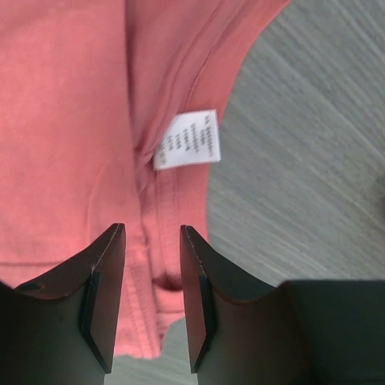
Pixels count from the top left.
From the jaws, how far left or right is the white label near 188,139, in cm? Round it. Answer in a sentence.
The side-to-side move that centers the gripper on the white label near 188,139 is 2 cm to the right.
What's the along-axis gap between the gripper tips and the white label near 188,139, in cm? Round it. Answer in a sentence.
The along-axis distance from the fingertips to the white label near 188,139 works out to 4 cm.
